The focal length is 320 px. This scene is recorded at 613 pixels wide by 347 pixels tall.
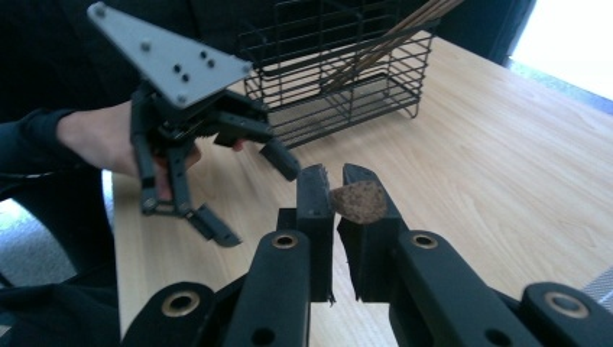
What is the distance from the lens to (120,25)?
180 millimetres

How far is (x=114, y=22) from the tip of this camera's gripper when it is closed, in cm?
16.3

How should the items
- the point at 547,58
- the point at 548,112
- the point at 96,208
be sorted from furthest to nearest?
the point at 547,58
the point at 96,208
the point at 548,112

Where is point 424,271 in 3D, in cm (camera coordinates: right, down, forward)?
(2.4, 1.9, 6.2)

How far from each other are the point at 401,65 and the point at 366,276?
498 millimetres

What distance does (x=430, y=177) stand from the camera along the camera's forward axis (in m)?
0.34

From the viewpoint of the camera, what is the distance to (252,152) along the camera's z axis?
0.39m

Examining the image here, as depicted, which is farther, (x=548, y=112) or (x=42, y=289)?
(x=548, y=112)

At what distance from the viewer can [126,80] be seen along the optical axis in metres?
1.12

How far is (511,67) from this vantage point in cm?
167.2

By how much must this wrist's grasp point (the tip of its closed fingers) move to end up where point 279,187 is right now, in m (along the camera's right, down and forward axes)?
(-0.037, 0.009, 0.232)

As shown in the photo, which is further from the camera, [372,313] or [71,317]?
[71,317]

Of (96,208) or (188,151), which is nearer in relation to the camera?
(188,151)

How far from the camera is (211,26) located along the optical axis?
1.17 m

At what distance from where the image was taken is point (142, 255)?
290 millimetres

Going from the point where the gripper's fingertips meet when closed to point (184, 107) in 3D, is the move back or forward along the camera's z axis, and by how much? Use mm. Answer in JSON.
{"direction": "forward", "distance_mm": 90}

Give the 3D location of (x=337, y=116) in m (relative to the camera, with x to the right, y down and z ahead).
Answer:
(0.043, -0.077, 0.429)

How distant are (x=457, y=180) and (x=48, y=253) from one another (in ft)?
4.63

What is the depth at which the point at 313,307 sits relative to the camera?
0.812ft

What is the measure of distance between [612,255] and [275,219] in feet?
0.97

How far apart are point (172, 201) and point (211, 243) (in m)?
0.09

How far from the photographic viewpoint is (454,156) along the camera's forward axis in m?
0.36

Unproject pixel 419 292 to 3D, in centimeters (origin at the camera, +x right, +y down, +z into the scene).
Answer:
(2.2, 2.3, 6.0)

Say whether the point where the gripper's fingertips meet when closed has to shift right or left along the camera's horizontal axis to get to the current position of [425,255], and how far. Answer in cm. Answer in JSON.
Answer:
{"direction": "right", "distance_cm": 1.7}

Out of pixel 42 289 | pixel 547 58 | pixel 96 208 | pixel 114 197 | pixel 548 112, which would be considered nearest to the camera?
pixel 42 289

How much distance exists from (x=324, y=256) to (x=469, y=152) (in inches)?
13.63

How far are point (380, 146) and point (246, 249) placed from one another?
20.2 centimetres
